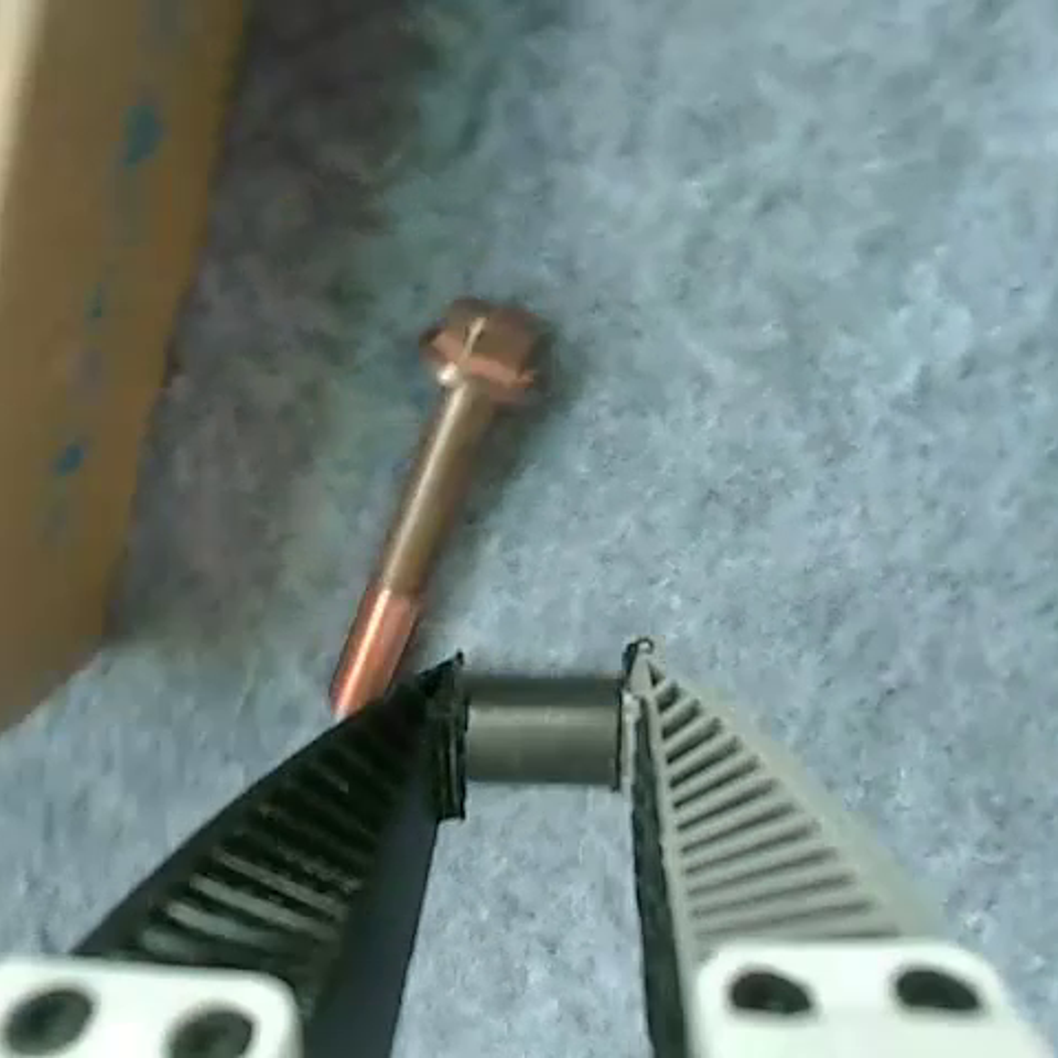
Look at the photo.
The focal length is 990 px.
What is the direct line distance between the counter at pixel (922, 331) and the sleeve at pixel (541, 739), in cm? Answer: Roughly 8 cm.
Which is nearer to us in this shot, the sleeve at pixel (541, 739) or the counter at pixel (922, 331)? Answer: The sleeve.
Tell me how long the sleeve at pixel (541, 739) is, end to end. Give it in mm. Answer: Roughly 19 mm.
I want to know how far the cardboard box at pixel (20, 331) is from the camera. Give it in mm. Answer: Roughly 120 mm.
